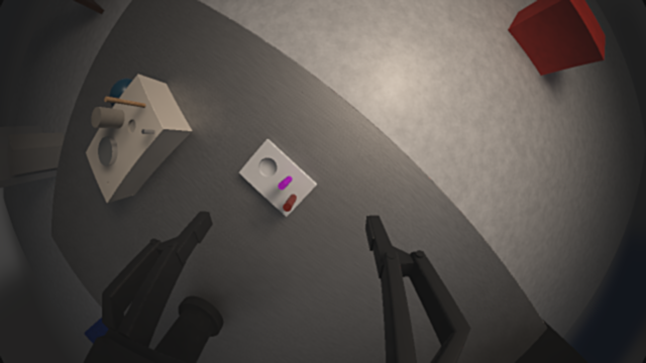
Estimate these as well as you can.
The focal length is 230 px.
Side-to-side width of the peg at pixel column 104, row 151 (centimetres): 4
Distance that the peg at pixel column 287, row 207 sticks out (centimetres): 5
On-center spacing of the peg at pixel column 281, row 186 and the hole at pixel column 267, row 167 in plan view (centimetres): 3
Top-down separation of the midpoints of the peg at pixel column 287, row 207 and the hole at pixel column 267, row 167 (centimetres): 5
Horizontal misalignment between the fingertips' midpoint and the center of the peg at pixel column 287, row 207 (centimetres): 2
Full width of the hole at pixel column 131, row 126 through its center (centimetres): 2
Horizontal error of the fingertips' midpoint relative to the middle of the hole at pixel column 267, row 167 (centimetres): 5
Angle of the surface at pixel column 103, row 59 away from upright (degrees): 90
